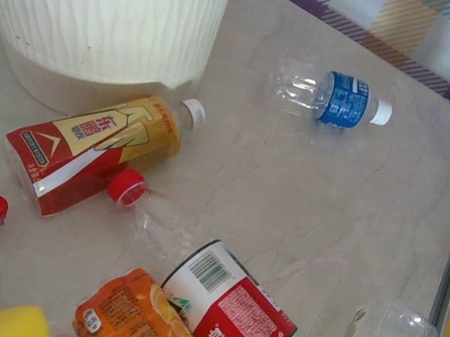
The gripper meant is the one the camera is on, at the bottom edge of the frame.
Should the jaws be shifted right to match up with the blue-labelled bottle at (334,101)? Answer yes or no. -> Yes.
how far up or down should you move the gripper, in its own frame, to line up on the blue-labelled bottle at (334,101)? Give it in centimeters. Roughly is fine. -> 5 centimeters down.
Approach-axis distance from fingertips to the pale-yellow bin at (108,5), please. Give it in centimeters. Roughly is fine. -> 26 centimeters.
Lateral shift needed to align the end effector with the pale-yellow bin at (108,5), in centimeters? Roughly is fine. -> 10 centimeters to the left.
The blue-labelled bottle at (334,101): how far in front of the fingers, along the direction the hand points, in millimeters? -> 392 millimeters.
